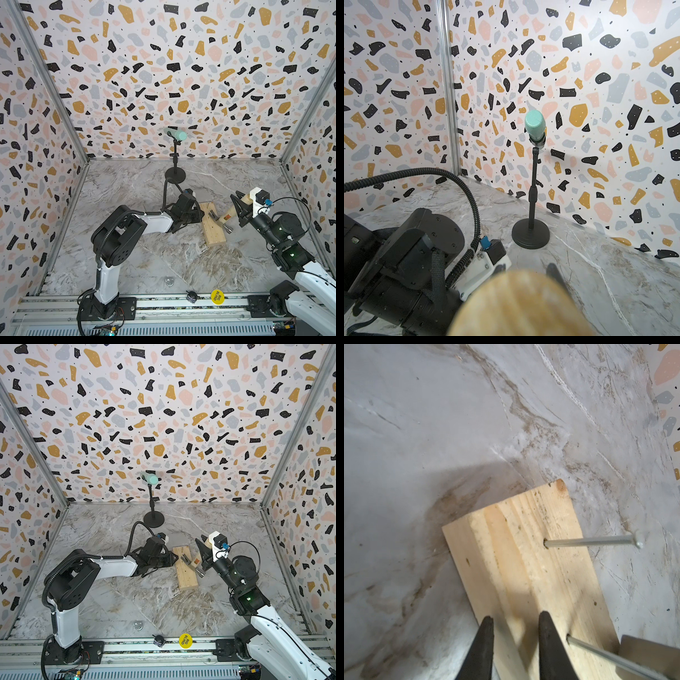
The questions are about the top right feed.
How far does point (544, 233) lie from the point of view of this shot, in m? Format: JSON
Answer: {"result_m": 0.555}
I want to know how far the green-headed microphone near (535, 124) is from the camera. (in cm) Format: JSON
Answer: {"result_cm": 37.7}
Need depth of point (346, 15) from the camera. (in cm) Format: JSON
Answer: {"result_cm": 58.7}
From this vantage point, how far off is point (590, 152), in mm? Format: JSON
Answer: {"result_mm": 563}
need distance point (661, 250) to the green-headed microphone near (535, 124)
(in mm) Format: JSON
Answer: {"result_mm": 497}
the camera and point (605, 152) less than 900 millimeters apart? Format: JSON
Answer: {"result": true}
